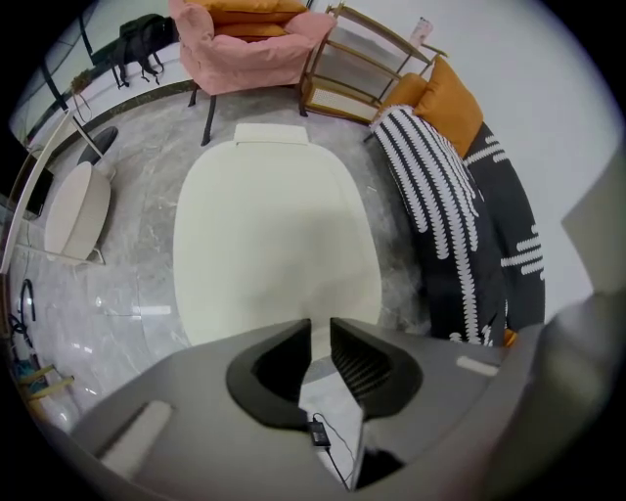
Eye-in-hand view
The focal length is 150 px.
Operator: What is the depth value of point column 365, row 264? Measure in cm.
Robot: 15.7 cm
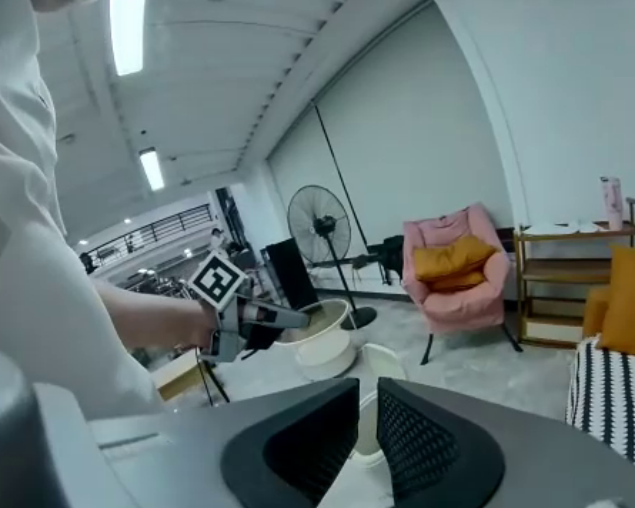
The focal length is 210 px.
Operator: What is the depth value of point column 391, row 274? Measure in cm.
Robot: 210.1 cm
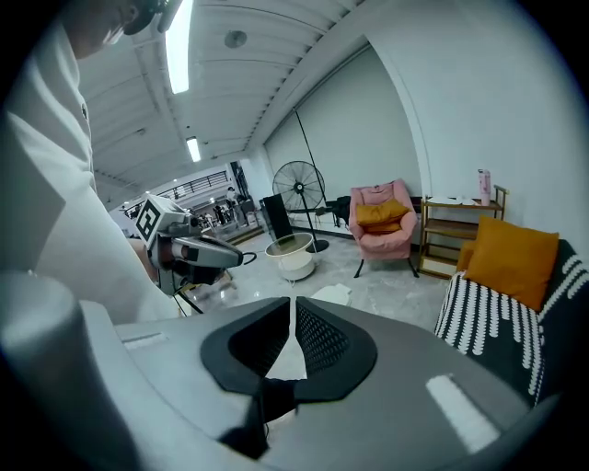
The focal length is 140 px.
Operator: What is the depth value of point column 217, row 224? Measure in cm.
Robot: 540.5 cm
